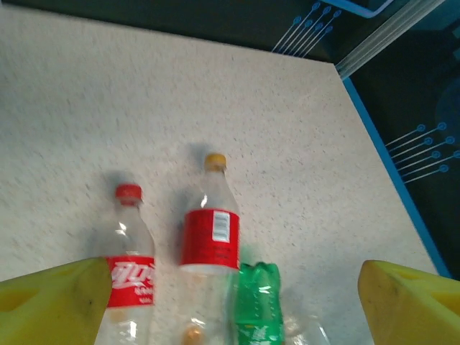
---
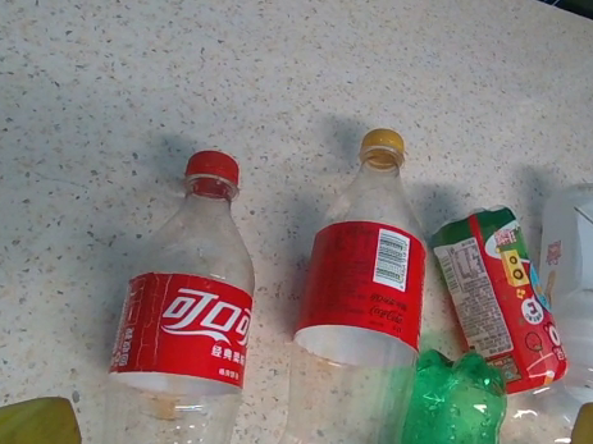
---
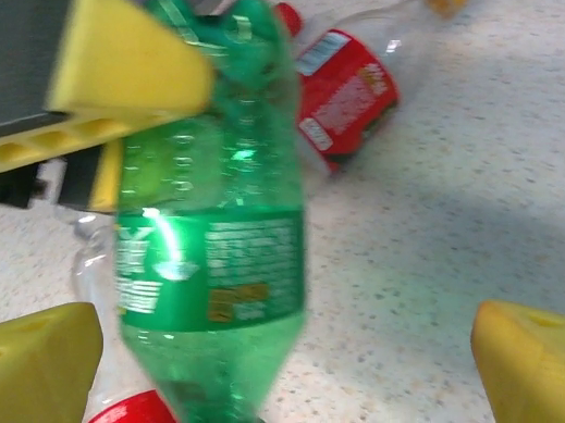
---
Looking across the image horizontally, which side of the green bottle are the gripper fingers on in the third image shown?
Right

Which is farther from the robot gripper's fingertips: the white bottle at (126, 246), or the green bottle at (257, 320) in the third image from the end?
The green bottle

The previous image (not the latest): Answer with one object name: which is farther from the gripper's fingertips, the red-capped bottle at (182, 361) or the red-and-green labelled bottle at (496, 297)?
The red-and-green labelled bottle

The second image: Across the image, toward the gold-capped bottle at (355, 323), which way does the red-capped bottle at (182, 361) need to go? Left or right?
Right

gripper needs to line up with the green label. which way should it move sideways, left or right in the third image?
Left

